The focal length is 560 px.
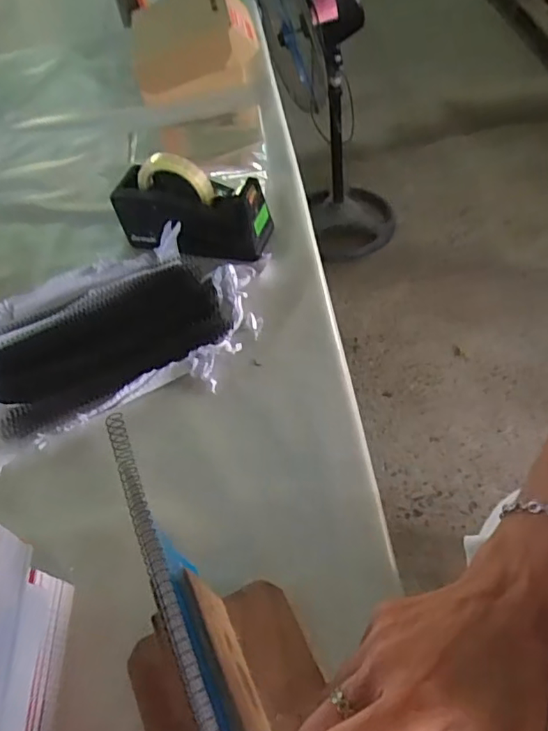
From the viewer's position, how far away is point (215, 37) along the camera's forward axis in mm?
926

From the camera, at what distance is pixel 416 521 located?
1.315m

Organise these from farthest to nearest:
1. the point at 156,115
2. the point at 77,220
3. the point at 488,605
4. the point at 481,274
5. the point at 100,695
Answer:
1. the point at 481,274
2. the point at 156,115
3. the point at 77,220
4. the point at 100,695
5. the point at 488,605

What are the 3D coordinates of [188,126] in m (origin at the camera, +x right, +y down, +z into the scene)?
(-0.155, -0.433, 1.009)

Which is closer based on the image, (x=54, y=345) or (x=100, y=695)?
(x=100, y=695)

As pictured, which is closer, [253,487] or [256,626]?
[256,626]

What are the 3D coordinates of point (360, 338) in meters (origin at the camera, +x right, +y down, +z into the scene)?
(0.252, -0.078, 1.615)

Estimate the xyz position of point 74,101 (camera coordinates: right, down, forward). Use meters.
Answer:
(-0.424, -0.562, 1.185)

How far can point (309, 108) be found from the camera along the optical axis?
151.2 cm

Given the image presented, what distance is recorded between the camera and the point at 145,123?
105.9 centimetres

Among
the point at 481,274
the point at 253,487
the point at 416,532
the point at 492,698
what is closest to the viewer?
the point at 492,698

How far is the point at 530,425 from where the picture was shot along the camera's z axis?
1384 mm

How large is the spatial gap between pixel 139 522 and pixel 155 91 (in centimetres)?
90.2

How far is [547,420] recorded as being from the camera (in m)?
1.384

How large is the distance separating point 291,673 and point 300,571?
0.080 m

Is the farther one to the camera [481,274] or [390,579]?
[481,274]

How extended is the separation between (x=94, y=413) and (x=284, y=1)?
3.689 ft

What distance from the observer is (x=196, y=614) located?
38.0 cm

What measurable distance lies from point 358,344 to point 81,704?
1.266 m

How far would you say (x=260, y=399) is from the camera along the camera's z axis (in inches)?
23.69

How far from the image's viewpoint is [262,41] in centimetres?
102.2

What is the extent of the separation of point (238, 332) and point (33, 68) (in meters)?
0.943

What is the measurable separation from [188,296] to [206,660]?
1.444ft
